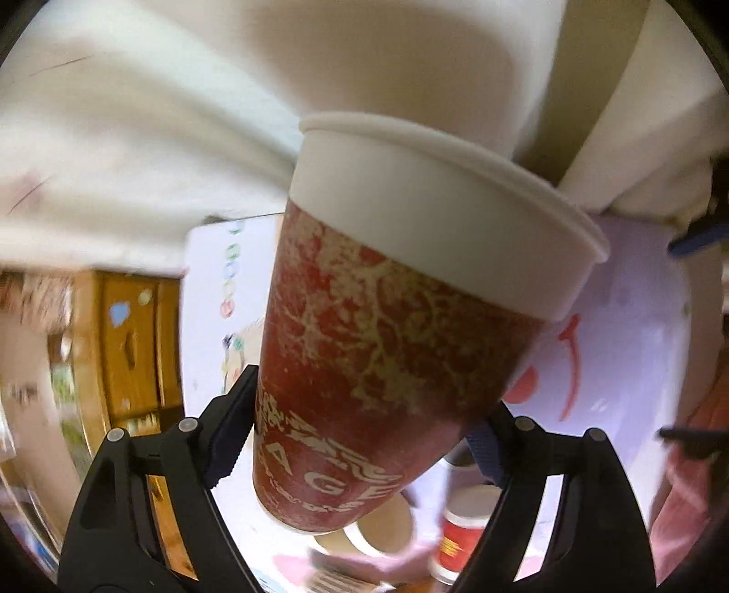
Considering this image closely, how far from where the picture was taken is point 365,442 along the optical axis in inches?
2.65

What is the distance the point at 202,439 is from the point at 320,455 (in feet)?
0.123

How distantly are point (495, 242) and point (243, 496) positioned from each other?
47.3cm

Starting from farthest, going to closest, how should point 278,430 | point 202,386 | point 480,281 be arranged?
point 202,386 > point 278,430 > point 480,281

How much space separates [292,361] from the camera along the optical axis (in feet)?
0.226

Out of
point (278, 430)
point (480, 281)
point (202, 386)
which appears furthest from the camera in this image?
point (202, 386)

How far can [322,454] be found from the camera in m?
0.071

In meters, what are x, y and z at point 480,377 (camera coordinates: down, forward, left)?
(0.020, 0.063, -0.030)

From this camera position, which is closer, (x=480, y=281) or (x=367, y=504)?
(x=480, y=281)

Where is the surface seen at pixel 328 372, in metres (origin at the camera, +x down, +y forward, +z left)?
(0.018, 0.064, 0.008)

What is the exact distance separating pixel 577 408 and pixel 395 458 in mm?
216

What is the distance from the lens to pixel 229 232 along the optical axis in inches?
13.89

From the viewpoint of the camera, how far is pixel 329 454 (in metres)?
0.071

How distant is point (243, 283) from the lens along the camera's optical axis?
1.094ft

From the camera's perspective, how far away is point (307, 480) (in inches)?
3.09

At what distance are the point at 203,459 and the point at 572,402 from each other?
0.263 m

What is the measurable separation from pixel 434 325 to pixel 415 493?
267mm

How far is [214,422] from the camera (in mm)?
76

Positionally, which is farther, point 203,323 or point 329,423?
point 203,323

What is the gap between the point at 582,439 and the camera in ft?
0.209

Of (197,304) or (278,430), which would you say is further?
(197,304)

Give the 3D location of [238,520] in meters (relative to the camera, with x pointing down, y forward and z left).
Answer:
(0.385, 0.334, 0.211)

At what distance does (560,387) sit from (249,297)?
1.141 ft
